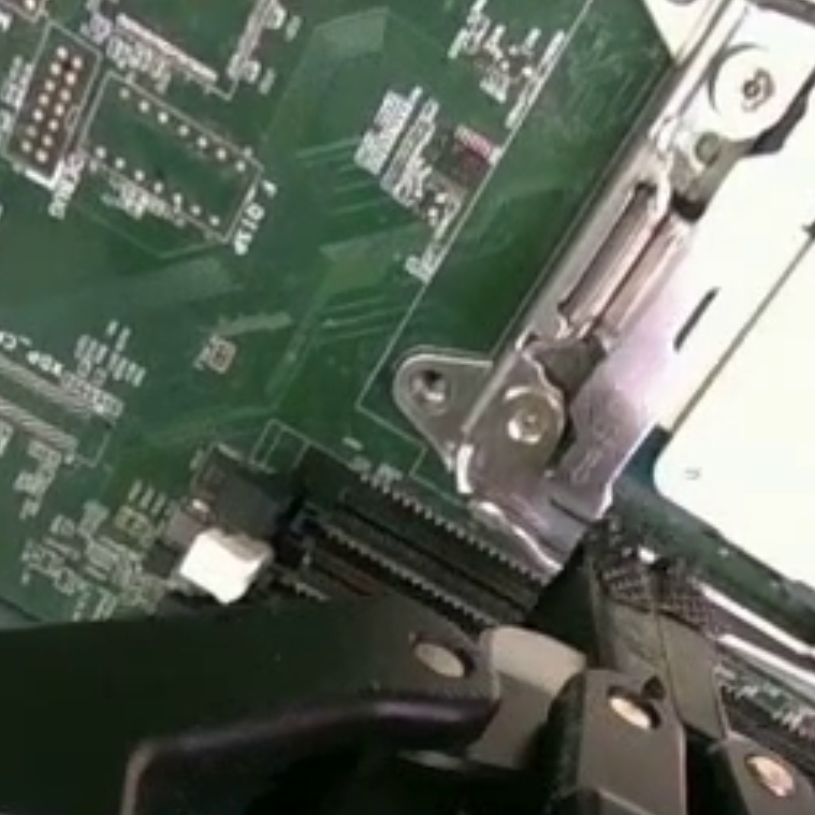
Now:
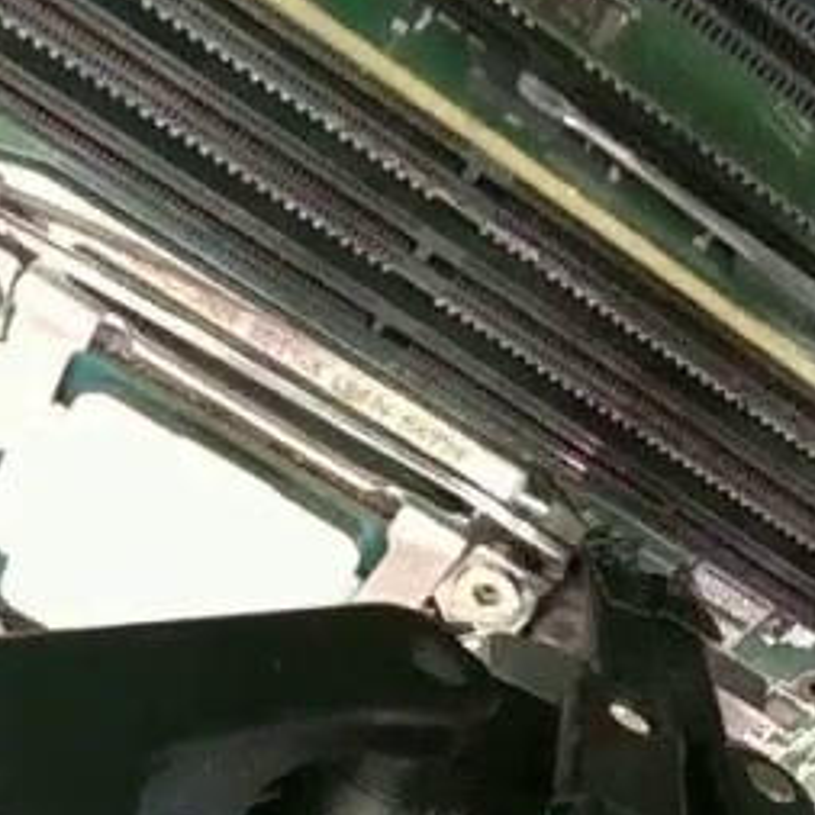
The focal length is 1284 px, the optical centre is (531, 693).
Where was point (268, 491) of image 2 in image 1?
out of view
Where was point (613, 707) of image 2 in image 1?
on the gripper
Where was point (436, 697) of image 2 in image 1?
on the gripper
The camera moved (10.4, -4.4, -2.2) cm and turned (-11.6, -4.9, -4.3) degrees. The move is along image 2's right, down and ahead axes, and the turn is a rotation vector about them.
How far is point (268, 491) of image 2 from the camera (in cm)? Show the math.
Same point in image 1: out of view, so can't triangulate
Estimated depth: about 15.2 cm
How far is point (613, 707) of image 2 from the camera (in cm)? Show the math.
Same point in image 1: it moves with the camera, so can't triangulate
Estimated depth: about 11.7 cm
